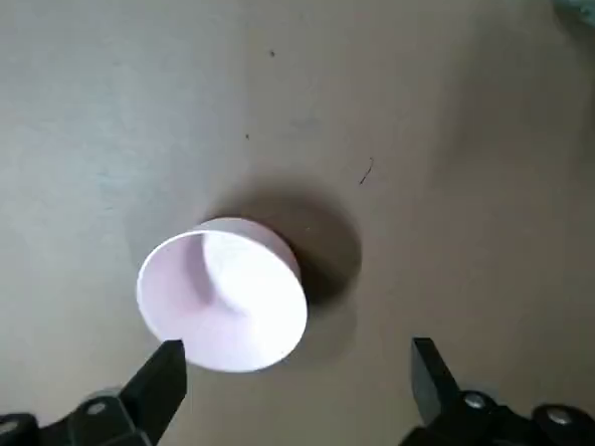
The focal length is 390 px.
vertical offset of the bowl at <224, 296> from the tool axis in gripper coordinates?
down 1.6 inches

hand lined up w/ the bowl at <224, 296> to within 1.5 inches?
no

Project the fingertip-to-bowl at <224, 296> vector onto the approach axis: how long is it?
6.4 inches

